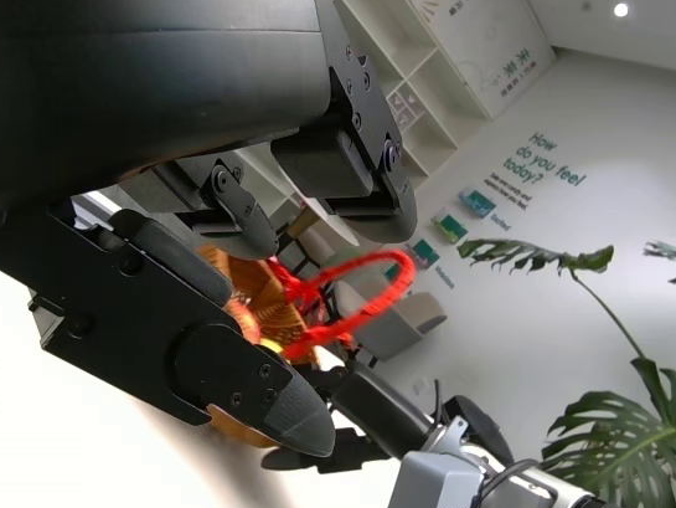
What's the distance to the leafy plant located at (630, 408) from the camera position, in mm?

It's 1475 millimetres away.

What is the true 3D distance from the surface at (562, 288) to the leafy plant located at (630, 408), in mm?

1488 millimetres or so.

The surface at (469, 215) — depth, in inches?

Looks like 143.4 inches.

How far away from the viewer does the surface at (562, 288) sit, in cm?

I'd say 287.5 centimetres.

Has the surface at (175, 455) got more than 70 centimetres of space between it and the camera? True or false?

false

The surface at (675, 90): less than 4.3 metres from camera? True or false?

true

